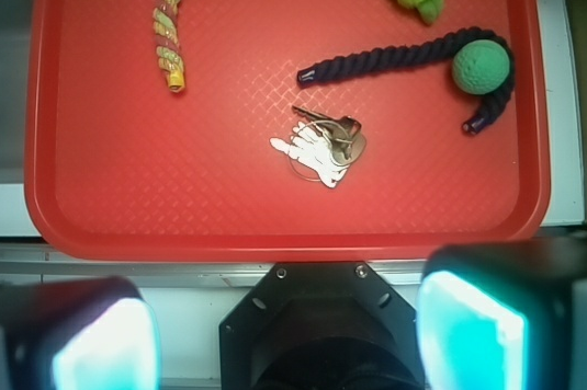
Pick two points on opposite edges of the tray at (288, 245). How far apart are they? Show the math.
Actual span: about 40.2 cm
Edge pixels: (30, 82), (542, 82)
Span in pixels = 542 - 30 = 512 px
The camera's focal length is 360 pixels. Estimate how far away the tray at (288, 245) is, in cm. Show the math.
Depth = focal length * actual span / span in pixels = 360 * 40.2 / 512 = 28.3 cm
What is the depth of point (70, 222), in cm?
27.3
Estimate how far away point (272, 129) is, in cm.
28.1
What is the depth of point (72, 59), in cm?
28.1
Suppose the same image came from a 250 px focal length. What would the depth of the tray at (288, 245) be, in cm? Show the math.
Depth = focal length * actual span / span in pixels = 250 * 40.2 / 512 = 19.6 cm
